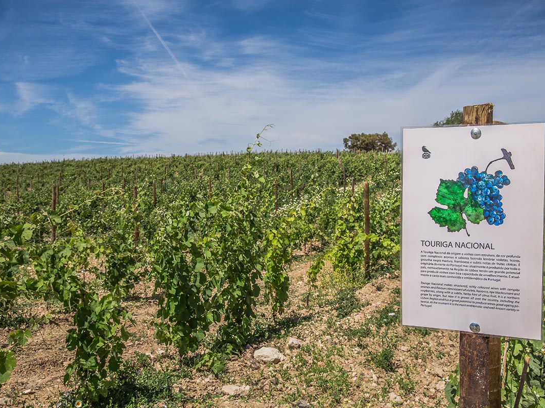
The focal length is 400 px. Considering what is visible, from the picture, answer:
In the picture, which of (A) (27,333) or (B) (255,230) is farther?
(B) (255,230)

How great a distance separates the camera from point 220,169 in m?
26.1

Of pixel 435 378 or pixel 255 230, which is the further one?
pixel 255 230

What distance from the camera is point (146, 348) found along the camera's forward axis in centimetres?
466

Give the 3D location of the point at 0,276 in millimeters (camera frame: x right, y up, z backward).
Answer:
(-2028, -543, -2991)

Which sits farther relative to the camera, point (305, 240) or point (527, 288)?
point (305, 240)

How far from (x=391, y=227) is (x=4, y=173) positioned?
38.3 meters

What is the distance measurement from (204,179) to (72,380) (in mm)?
18556

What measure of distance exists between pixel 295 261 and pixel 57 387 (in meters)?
5.93

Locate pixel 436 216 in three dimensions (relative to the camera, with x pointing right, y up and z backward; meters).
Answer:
(0.73, -0.06, -1.81)

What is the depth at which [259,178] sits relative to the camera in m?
4.56

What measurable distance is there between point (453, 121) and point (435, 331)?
131 feet

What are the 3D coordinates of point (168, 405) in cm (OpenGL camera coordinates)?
(-87, -168, -336)

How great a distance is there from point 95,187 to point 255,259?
2010 centimetres

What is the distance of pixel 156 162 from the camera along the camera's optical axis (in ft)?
103

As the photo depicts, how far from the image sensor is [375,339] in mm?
4633

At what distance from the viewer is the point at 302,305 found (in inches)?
242

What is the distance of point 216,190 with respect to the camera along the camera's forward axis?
52.3ft

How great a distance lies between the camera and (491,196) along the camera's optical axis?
1.75 meters

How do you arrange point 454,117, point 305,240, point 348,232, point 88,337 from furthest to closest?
point 454,117
point 305,240
point 348,232
point 88,337

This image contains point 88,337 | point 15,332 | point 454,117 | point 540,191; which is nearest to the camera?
point 540,191

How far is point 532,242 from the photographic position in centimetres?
170

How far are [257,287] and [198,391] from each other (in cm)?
125
